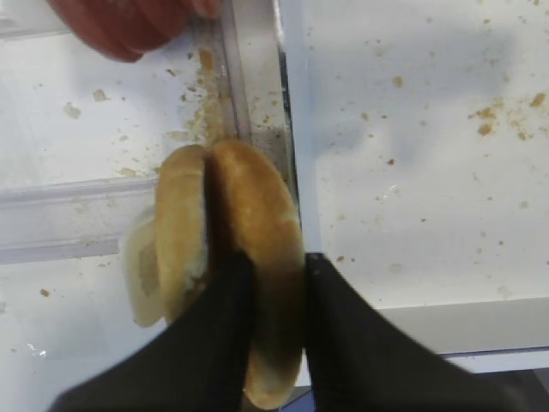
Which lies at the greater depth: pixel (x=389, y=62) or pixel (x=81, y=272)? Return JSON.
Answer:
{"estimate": "pixel (x=81, y=272)"}
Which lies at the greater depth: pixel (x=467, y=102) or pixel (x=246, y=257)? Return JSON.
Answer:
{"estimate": "pixel (x=467, y=102)"}
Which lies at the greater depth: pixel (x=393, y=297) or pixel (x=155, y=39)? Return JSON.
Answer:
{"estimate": "pixel (x=393, y=297)"}
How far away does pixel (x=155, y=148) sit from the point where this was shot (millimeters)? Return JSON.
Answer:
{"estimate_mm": 190}
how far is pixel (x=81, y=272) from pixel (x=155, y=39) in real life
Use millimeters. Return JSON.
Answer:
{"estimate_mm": 134}
